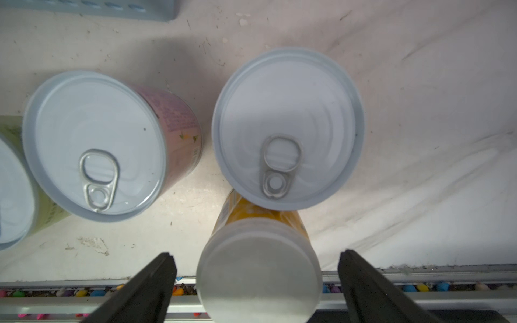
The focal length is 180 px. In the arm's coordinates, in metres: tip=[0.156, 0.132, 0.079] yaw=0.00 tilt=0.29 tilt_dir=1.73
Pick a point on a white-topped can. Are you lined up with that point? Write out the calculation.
White-topped can: pixel (288, 121)
Where the gripper would land: (256, 261)
Gap right in the picture: about 0.015 m
Gap up in the picture: about 0.068 m
Picture right, in the arm's axes = (cos(yaw), sin(yaw)) = (cos(0.00), sin(0.00)) = (1.000, 0.000)
Picture up, in the arm's axes = (-sin(yaw), cos(yaw)) = (0.000, 1.000)
Move = gap right * picture right + gap up * picture up = 0.015 * (1.000, 0.000) + 0.068 * (0.000, 1.000) = (0.015, 0.068) m
New position = tip + move = (0.156, 0.132) + (0.015, 0.068) = (0.171, 0.200) m
Length of the move = sqrt(0.015^2 + 0.068^2) = 0.070 m
Lined up (within 0.02 m)? 0.070 >= 0.02, so no
